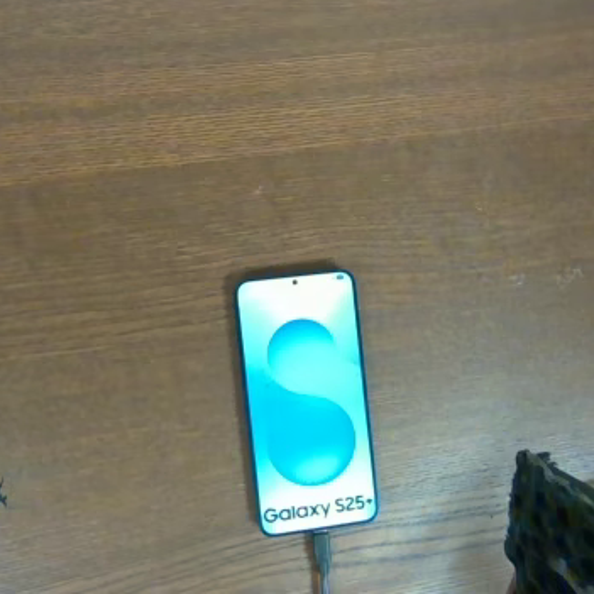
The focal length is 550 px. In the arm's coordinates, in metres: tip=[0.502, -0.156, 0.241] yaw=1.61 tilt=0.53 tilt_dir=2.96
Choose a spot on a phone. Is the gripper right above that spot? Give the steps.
Phone: pixel (302, 354)
Where the gripper would land: (207, 369)
Error right in the picture ~ 0.057 m
Error up in the picture ~ 0.010 m
Picture right, in the arm's axes = (cos(yaw), sin(yaw)) = (cos(1.61), sin(1.61)) = (-0.039, 0.999)
Picture up, in the arm's axes = (-sin(yaw), cos(yaw)) = (-0.999, -0.039)
Move = error right * picture right + error up * picture up = 0.057 * (-0.039, 0.999) + 0.010 * (-0.999, -0.039) = (-0.012, 0.057) m
New position = tip + move = (0.502, -0.156) + (-0.012, 0.057) = (0.490, -0.099) m
Distance to move = sqrt((-0.012)**2 + 0.057**2) = 0.058 m
Lined up (within 0.02 m)? 0.058 >= 0.02, so no
